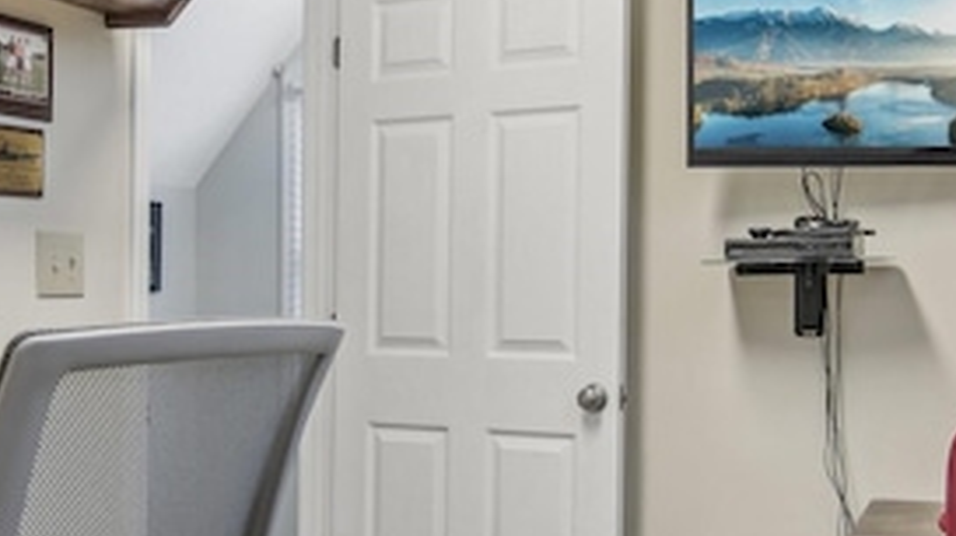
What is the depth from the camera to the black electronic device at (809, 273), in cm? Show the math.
Edge pixels: (724, 261), (865, 261)
True span across the line of sight ≈ 32.3 cm
Span in pixels = 865 - 724 = 141 px
Focal length ≈ 1200 px
Distance from the camera = focal length · true span / span in pixels = 1200 · 32.3 / 141 = 274.9 cm
